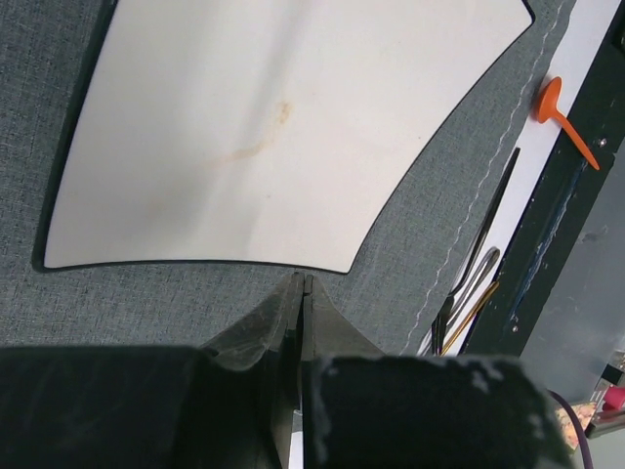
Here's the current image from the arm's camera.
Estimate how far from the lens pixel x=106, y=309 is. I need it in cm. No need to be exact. Around 22 cm.
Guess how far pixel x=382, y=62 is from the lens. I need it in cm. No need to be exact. Around 25 cm.
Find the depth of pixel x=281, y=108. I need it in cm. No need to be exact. Around 22 cm.
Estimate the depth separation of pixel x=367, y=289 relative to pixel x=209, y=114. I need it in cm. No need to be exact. Around 12 cm.
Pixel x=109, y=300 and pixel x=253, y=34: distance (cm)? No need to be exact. Around 17 cm.
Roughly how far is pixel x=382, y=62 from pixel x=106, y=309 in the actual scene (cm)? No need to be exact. Around 23 cm.
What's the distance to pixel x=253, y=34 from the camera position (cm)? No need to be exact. Around 20 cm.
